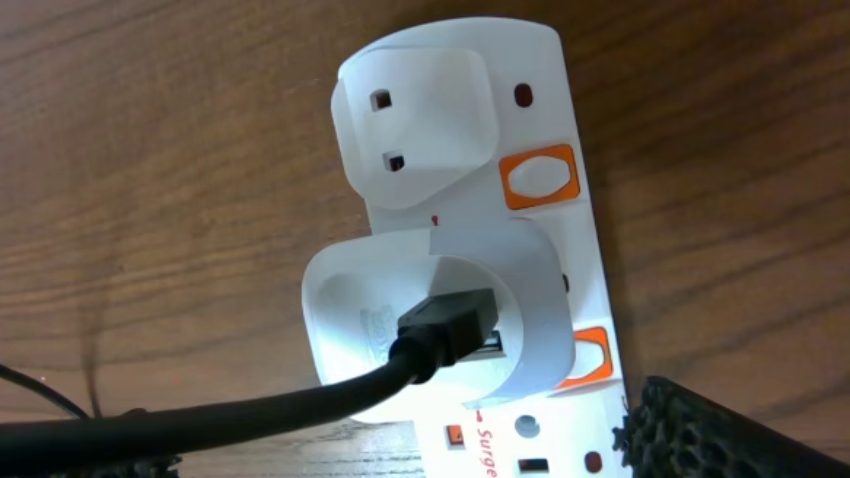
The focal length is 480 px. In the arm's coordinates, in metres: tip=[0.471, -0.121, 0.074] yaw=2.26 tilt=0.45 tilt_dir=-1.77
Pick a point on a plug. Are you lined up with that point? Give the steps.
Plug: pixel (414, 115)
Where the gripper would land: (412, 384)
Gap right in the image ~ -0.005 m
Gap up in the image ~ 0.073 m
Image right, in the arm's axes = (cos(yaw), sin(yaw)) = (cos(2.26), sin(2.26)) = (-0.636, 0.772)
Image up, in the arm's axes = (-sin(yaw), cos(yaw)) = (-0.772, -0.636)
Move = gap right * image right + gap up * image up = -0.005 * (-0.636, 0.772) + 0.073 * (-0.772, -0.636) = (-0.053, -0.050) m
New position = tip + move = (0.471, -0.121) + (-0.053, -0.050) = (0.418, -0.171) m
Distance to move = sqrt((-0.053)**2 + (-0.050)**2) = 0.073 m
Lined up (within 0.02 m)? 0.073 >= 0.02, so no
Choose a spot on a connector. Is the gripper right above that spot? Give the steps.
Connector: pixel (446, 327)
Where the gripper would land: (412, 384)
Gap right in the image ~ 0.015 m
Gap up in the image ~ 0.024 m
Image right, in the arm's axes = (cos(yaw), sin(yaw)) = (cos(2.26), sin(2.26)) = (-0.636, 0.772)
Image up, in the arm's axes = (-sin(yaw), cos(yaw)) = (-0.772, -0.636)
Move = gap right * image right + gap up * image up = 0.015 * (-0.636, 0.772) + 0.024 * (-0.772, -0.636) = (-0.028, -0.004) m
New position = tip + move = (0.471, -0.121) + (-0.028, -0.004) = (0.443, -0.125) m
Distance to move = sqrt((-0.028)**2 + (-0.004)**2) = 0.028 m
Lined up (within 0.02 m)? 0.028 >= 0.02, so no
